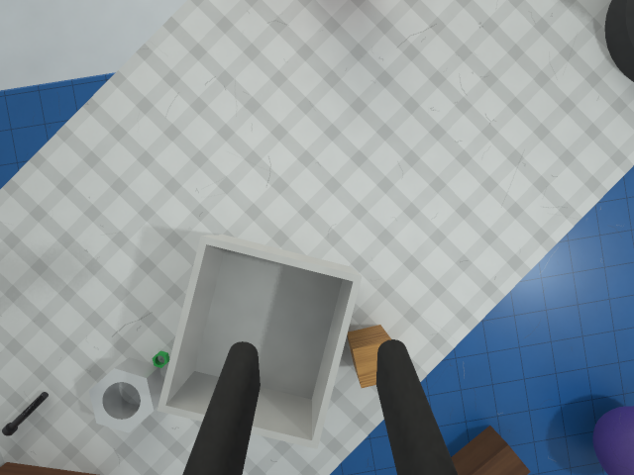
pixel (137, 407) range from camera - 251 mm
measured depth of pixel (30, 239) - 252 mm
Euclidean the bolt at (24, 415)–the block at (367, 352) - 242 mm
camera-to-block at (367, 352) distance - 221 mm
